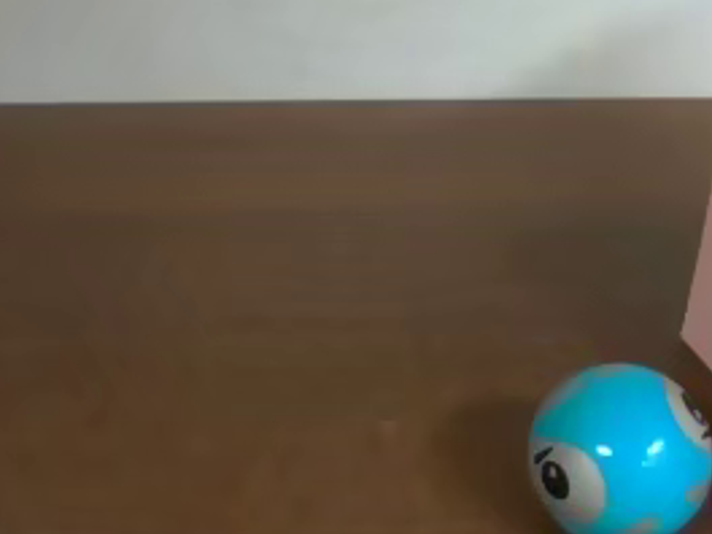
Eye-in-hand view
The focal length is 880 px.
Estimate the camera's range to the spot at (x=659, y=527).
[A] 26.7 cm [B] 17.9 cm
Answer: [A] 26.7 cm
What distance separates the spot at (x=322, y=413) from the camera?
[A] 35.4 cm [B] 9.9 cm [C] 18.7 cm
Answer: [A] 35.4 cm
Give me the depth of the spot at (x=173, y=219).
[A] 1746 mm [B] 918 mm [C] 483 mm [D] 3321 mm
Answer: [C] 483 mm
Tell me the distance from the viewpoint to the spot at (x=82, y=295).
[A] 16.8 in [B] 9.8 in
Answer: [A] 16.8 in
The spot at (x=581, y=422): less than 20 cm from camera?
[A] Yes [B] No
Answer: [B] No
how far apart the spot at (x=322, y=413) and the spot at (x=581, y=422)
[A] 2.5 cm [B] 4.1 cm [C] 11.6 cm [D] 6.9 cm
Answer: [C] 11.6 cm
